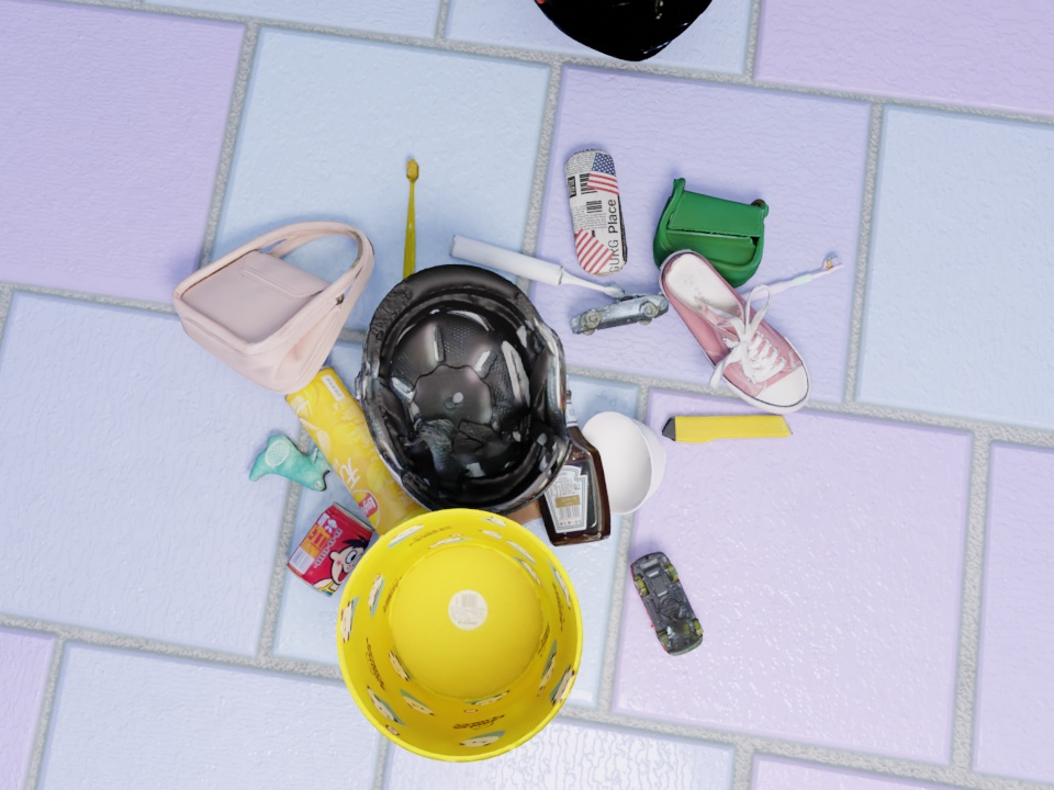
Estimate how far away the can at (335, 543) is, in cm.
116.3
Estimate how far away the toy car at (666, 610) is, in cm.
115.1
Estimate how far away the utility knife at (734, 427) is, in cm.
119.6
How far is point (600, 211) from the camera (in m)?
1.210
